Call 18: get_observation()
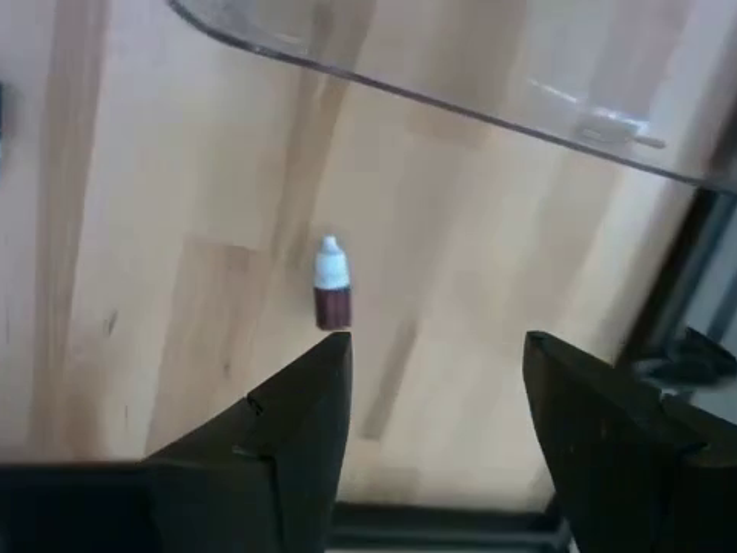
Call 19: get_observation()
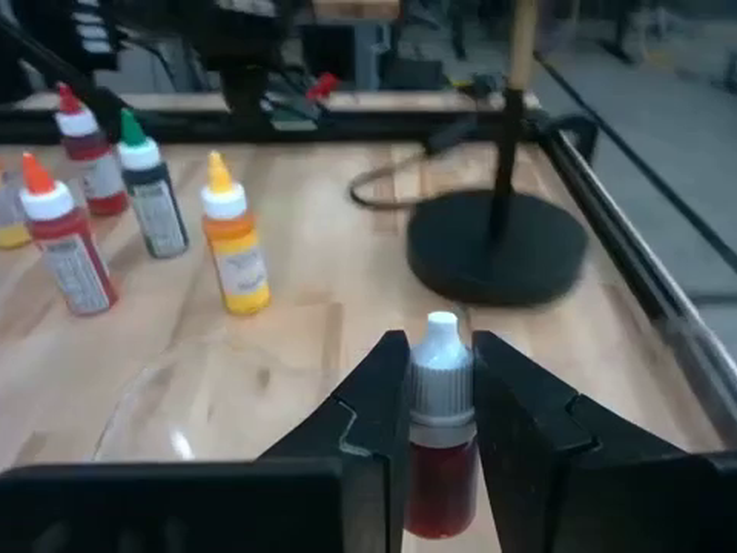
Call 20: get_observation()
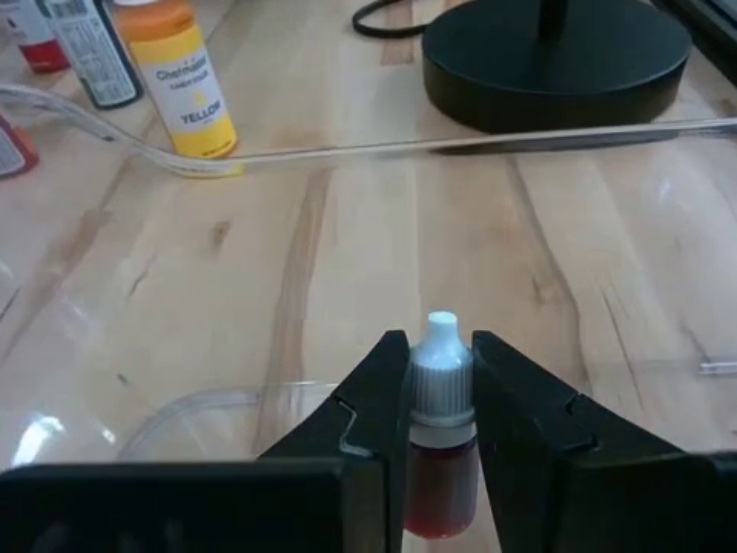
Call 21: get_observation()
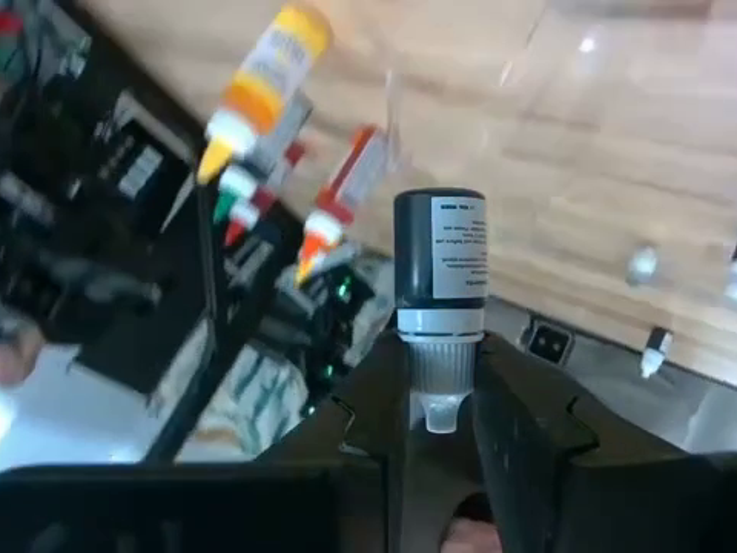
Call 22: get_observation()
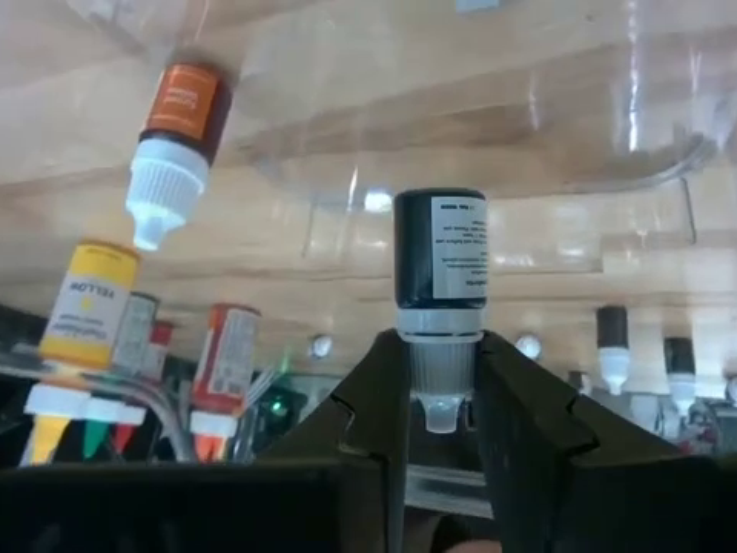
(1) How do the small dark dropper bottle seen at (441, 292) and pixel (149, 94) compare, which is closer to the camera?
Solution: the small dark dropper bottle seen at (441, 292)
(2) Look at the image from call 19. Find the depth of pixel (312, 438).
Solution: 0.064 metres
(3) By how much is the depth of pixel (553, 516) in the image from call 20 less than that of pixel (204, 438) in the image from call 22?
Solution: 0.310 metres
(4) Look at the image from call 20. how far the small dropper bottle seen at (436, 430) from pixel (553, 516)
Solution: 0.038 metres
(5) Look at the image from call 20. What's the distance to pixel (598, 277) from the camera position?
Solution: 0.188 metres
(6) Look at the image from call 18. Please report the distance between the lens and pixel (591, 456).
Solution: 0.075 metres
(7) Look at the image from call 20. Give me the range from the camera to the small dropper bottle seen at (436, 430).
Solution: 0.097 metres
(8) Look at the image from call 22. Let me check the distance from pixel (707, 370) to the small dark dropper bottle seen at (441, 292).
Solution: 0.396 metres
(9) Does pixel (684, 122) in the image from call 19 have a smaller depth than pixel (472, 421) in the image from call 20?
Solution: nope
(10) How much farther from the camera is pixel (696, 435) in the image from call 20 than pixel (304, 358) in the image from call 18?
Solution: 0.049 metres
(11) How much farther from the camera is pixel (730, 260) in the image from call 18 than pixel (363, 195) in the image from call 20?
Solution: 0.052 metres
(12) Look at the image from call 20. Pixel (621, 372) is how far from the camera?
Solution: 0.159 metres
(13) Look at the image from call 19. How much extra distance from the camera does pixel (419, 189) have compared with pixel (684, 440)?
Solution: 0.247 metres
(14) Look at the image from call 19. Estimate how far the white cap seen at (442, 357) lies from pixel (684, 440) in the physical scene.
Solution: 0.259 metres
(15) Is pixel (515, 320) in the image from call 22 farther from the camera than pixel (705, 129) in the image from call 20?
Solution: yep
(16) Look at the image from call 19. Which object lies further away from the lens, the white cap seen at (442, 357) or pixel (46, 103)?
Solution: pixel (46, 103)
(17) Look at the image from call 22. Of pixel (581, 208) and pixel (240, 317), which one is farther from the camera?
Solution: pixel (240, 317)
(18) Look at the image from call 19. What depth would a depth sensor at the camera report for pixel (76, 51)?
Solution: 1.598 metres
